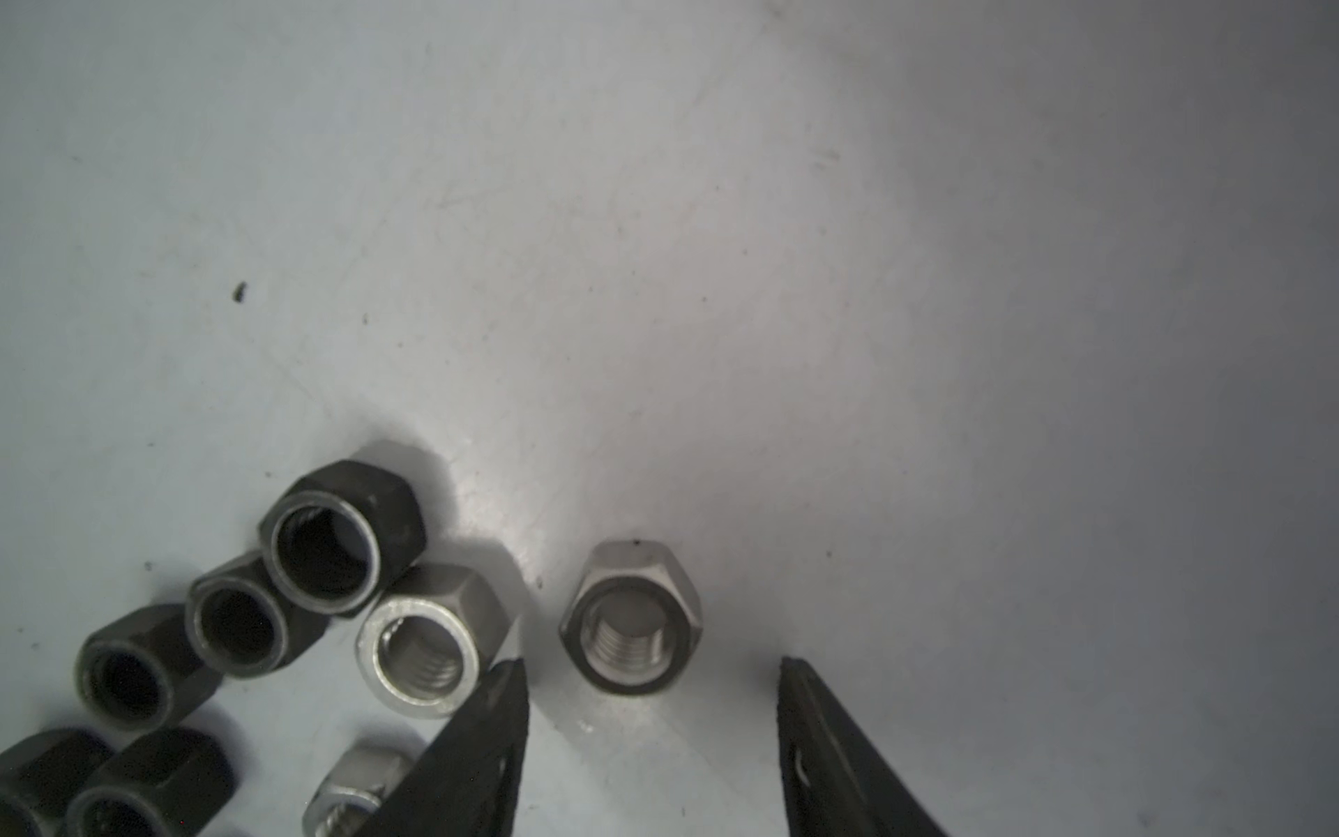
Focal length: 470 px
> Looking at the picture, what's the actual width of the silver nut located at (630, 629)? No need to be exact. Write numbers in words.
Twenty-four millimetres.
> Can you measure the black nut located at (318, 536) to the silver nut located at (630, 629)? No need to be exact. Write numbers in words.
Sixty-three millimetres.
> What distance separates the black nut located at (318, 536) from the camera? No need to be exact. Write numbers in words.
Ninety-one millimetres.
> Along the viewing direction, how far away is the silver nut located at (630, 629)? No need to be exact. Write numbers in words.
Ninety-four millimetres.
